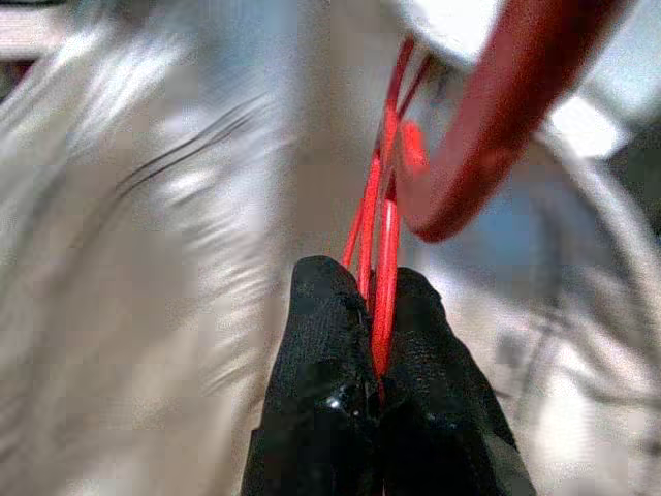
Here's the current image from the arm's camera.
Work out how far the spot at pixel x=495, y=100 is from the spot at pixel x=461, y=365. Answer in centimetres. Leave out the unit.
3.9

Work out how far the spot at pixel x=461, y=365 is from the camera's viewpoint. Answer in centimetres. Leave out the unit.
6.5

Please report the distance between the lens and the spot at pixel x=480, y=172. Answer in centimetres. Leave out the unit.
5.5

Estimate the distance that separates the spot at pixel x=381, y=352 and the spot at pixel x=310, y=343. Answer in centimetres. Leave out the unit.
1.1

